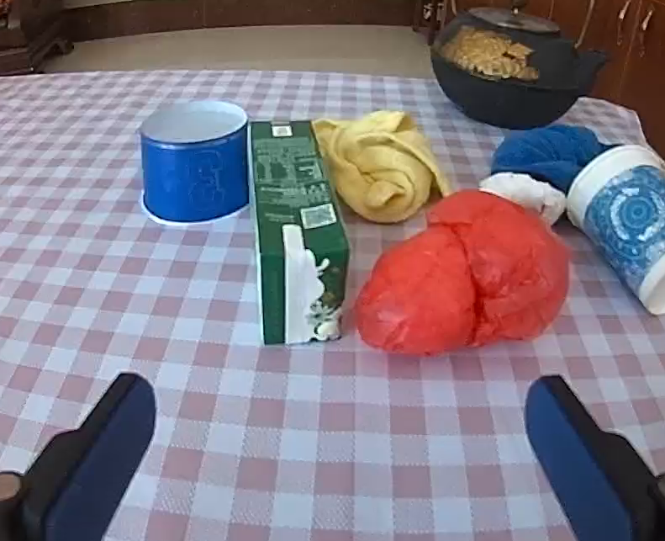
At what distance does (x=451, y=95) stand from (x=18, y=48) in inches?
73.60

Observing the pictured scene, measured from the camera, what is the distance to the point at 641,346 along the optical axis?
0.235 m

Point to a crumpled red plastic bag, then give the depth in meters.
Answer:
(463, 276), 0.213 meters

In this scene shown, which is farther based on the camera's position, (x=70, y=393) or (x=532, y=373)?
(x=532, y=373)

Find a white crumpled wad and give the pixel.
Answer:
(527, 192)

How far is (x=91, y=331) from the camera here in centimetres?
23.4

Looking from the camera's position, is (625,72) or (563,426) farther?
(625,72)

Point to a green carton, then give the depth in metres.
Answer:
(295,225), 0.218 metres

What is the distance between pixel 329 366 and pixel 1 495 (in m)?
0.170

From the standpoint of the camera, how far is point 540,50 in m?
0.377

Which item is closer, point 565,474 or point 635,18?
point 565,474

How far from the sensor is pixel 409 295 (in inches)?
8.20

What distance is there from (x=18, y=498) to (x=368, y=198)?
25.6cm

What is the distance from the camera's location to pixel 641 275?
241 millimetres

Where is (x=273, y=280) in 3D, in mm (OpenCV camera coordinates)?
(-24, 4, 209)

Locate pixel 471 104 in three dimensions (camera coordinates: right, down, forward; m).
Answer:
(0.122, -0.145, 0.424)

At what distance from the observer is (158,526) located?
0.530 ft

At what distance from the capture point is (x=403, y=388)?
0.218m

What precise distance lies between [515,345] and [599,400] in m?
0.050

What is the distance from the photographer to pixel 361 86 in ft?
1.646

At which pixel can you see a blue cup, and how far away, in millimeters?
[192,164], 288 millimeters

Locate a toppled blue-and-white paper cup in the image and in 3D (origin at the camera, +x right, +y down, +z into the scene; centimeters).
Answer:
(641, 225), at (16.7, -2.2, 24.2)

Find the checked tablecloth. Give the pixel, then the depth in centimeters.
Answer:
(13, 305), 24.2 centimeters
